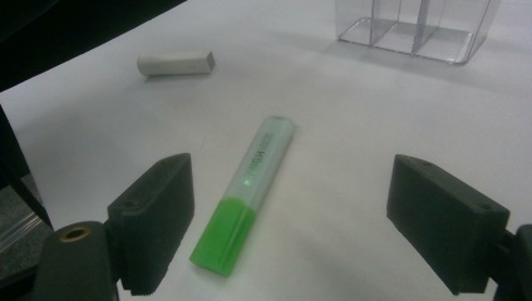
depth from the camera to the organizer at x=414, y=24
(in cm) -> 23 cm
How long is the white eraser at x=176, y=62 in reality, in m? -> 0.09 m
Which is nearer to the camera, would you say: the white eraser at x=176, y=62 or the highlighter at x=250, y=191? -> the highlighter
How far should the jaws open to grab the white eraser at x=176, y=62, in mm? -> 23 mm
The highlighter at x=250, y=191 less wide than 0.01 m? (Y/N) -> N
